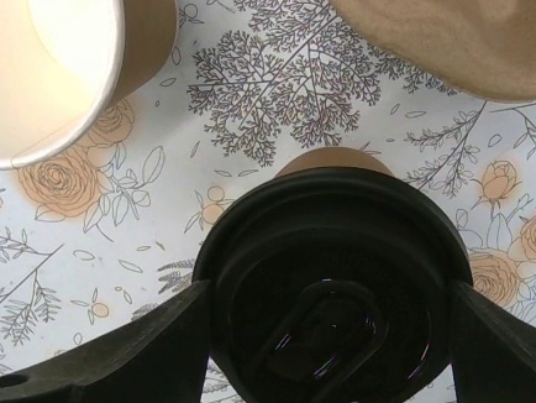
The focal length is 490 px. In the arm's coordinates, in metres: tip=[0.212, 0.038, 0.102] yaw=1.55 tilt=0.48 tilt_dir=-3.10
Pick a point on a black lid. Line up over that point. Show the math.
Black lid: pixel (330, 263)
Going straight down, the gripper lands at: (330, 294)
Offset right in the picture ≈ 0.001 m
Offset up in the picture ≈ 0.015 m
Picture right, in the arm's axes = (cos(yaw), sin(yaw)) = (cos(1.55), sin(1.55)) = (0.021, 1.000)
Picture up, in the arm's axes = (-sin(yaw), cos(yaw)) = (-1.000, 0.021)
Move = offset right * picture right + offset up * picture up = 0.001 * (0.021, 1.000) + 0.015 * (-1.000, 0.021) = (-0.015, 0.001) m
Goal = tip + move = (0.212, 0.038) + (-0.015, 0.001) = (0.197, 0.039) m
Length of the move = sqrt((-0.015)^2 + 0.001^2) = 0.015 m
Already lined up (within 0.02 m)? 0.015 < 0.02, so yes
